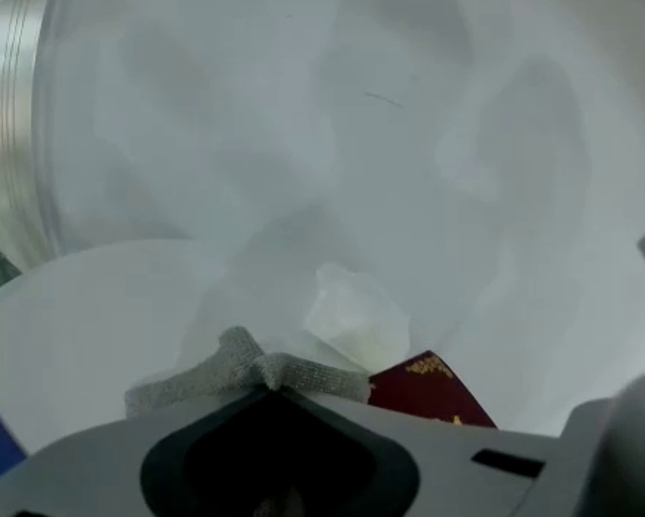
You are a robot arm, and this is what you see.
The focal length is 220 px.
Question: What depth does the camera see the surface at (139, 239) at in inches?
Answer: 15.8 inches

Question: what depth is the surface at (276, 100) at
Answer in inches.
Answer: 11.6 inches

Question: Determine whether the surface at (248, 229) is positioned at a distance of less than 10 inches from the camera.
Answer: No

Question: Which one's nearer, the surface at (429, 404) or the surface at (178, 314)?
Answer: The surface at (429, 404)

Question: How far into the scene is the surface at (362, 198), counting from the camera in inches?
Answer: 13.9 inches

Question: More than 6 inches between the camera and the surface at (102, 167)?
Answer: Yes

